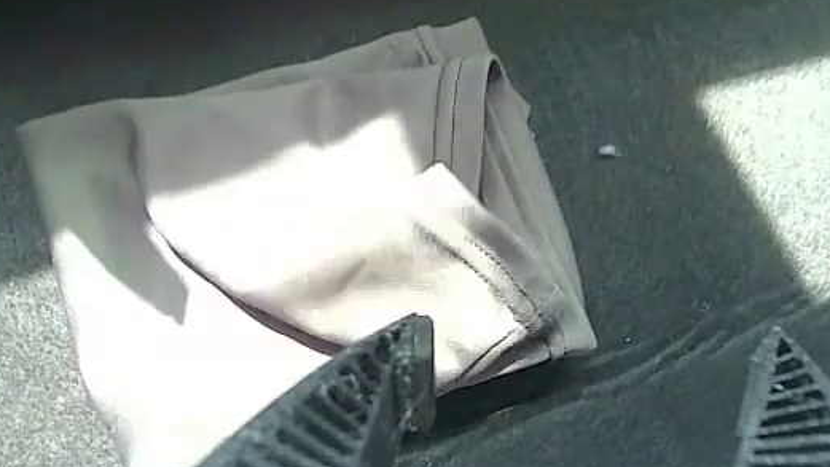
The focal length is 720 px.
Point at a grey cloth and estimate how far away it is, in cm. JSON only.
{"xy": [250, 223], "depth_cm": 26.8}
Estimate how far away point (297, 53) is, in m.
0.304
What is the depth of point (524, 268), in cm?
26.4
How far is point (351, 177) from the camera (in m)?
0.274
